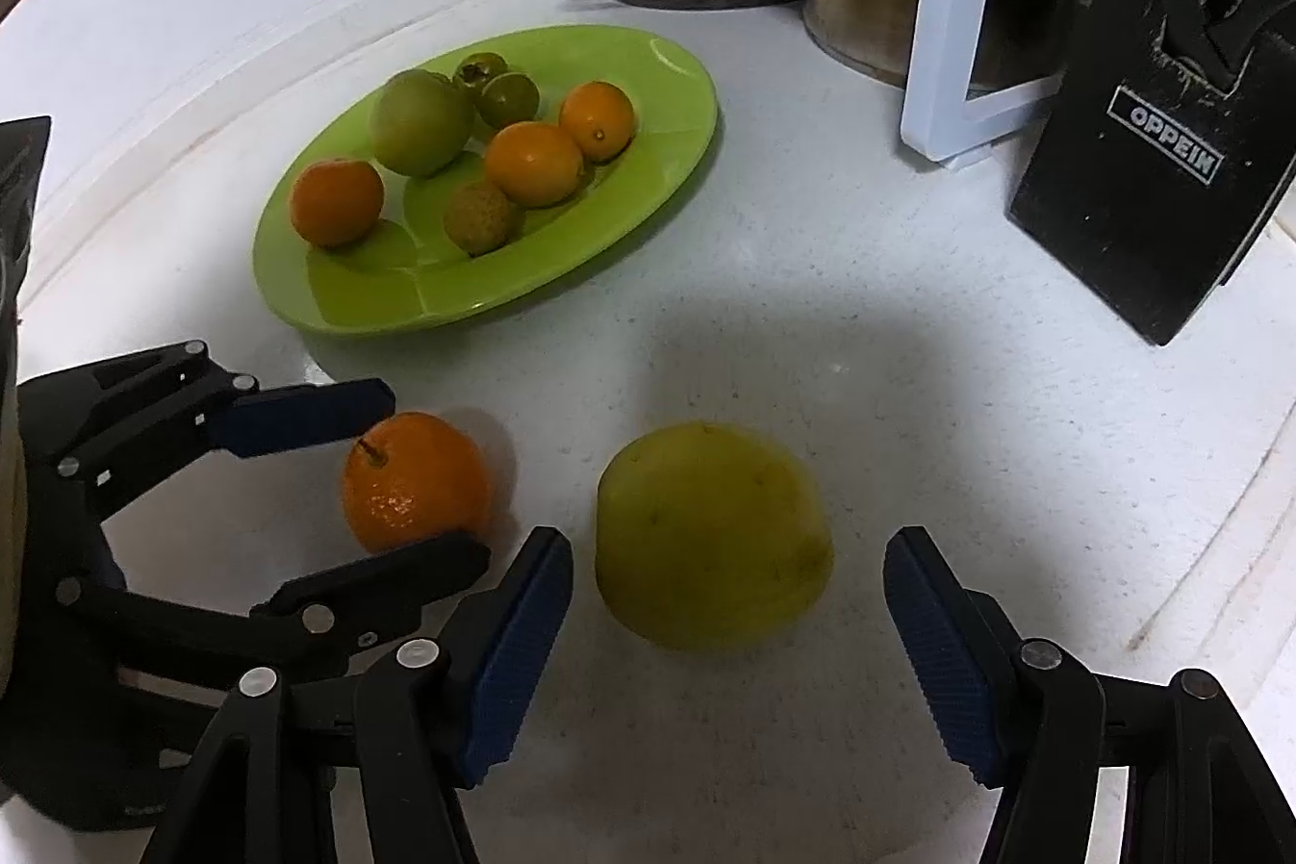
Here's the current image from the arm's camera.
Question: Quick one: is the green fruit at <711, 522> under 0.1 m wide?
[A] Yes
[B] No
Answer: [A]

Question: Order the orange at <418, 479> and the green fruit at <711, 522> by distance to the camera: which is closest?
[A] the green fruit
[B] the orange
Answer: [A]

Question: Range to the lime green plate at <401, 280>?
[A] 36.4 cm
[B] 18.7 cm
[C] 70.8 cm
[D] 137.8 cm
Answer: [B]

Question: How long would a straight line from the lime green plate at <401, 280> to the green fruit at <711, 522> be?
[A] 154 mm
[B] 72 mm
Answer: [A]

